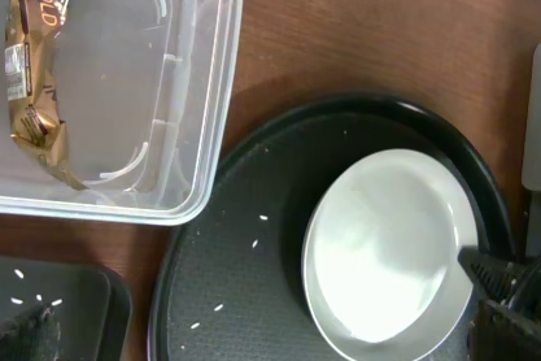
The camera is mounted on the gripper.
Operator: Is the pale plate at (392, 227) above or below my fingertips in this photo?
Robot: above
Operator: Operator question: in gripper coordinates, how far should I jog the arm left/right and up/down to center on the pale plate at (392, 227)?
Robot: 4.4 inches right / 5.4 inches down
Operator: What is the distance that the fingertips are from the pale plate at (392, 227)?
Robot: 12.1 inches
